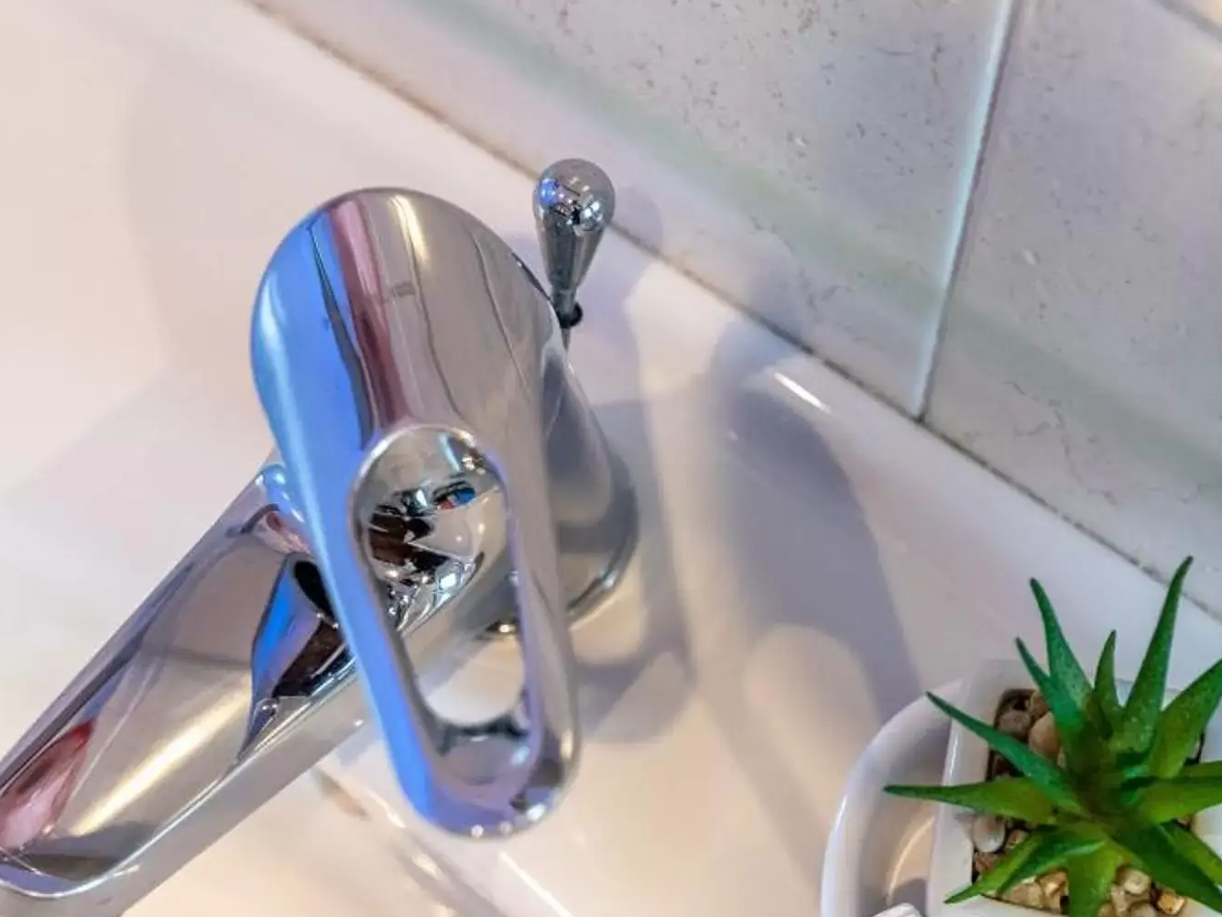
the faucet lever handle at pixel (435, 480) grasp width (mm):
47
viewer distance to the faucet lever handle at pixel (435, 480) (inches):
16.3
